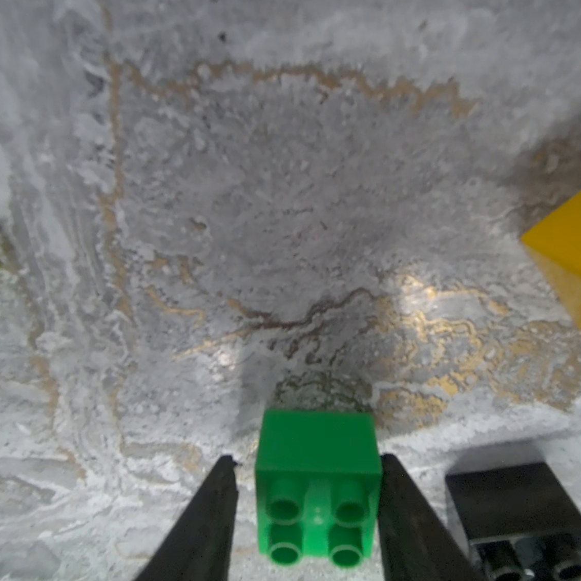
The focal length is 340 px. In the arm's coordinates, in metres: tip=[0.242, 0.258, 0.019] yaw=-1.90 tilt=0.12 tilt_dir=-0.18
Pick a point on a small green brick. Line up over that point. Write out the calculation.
Small green brick: pixel (319, 489)
Where the gripper would land: (312, 476)
Offset right in the picture ≈ 0.002 m
Offset up in the picture ≈ 0.007 m (as if seen from straight overhead; perspective puts the point's pixel below the landing spot)
Picture right, in the arm's axes = (cos(yaw), sin(yaw)) = (cos(-1.90), sin(-1.90)) = (-0.323, -0.946)
Picture up, in the arm's axes = (-sin(yaw), cos(yaw)) = (0.946, -0.323)
Move = offset right · picture right + offset up · picture up = 0.002 · (-0.323, -0.946) + 0.007 · (0.946, -0.323) = (0.006, -0.004) m
New position = tip + move = (0.242, 0.258) + (0.006, -0.004) = (0.248, 0.254) m
Length of the move = √(0.006² + (-0.004)²) = 0.007 m
Lined up before the move (within 0.02 m)? 0.007 < 0.02, so yes
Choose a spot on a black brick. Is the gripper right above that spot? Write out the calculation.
Black brick: pixel (519, 512)
Where the gripper would land: (312, 476)
Offset right in the picture ≈ 0.059 m
Offset up in the picture ≈ -0.011 m
Picture right, in the arm's axes = (cos(yaw), sin(yaw)) = (cos(-1.90), sin(-1.90)) = (-0.323, -0.946)
Picture up, in the arm's axes = (-sin(yaw), cos(yaw)) = (0.946, -0.323)
Move = offset right · picture right + offset up · picture up = 0.059 · (-0.323, -0.946) + (-0.011) · (0.946, -0.323) = (-0.029, -0.052) m
New position = tip + move = (0.242, 0.258) + (-0.029, -0.052) = (0.213, 0.206) m
Length of the move = √((-0.029)² + (-0.052)²) = 0.060 m
Lined up (within 0.02 m)? 0.060 ≥ 0.02, so no
